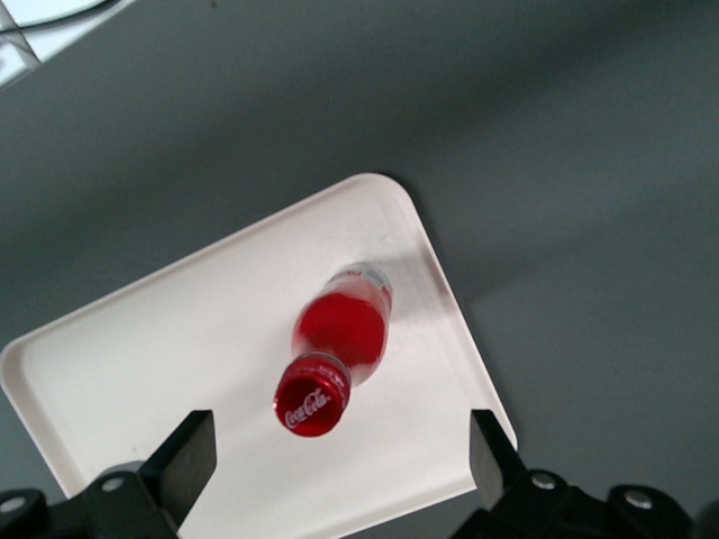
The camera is 32.7 cm above the table.
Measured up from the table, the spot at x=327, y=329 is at 12.2 cm.
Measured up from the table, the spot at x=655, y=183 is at 0.0 cm.
